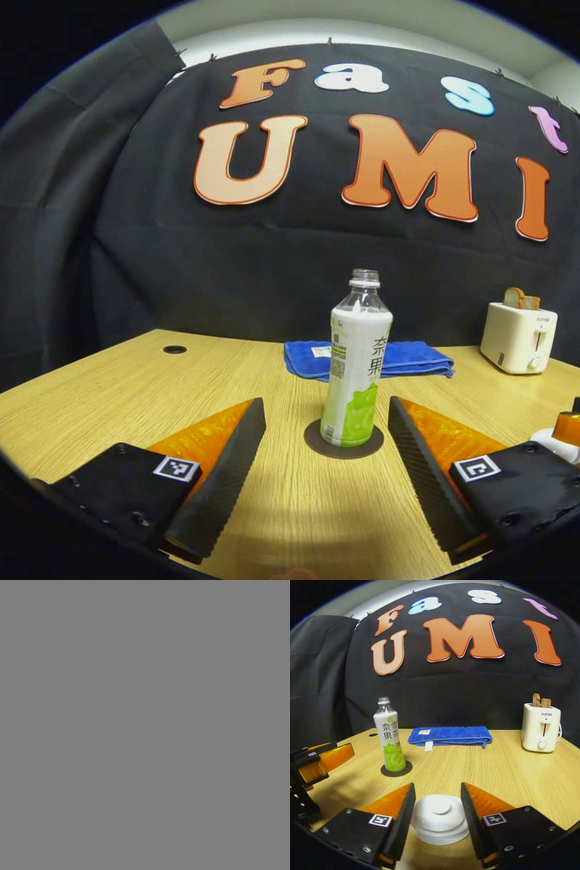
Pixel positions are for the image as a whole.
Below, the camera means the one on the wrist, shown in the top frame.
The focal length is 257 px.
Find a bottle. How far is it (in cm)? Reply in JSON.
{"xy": [358, 363], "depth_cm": 22.1}
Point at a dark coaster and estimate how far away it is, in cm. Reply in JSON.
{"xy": [346, 451], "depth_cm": 22.5}
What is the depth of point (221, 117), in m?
0.57
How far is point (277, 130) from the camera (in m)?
0.57
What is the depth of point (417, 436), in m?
0.10
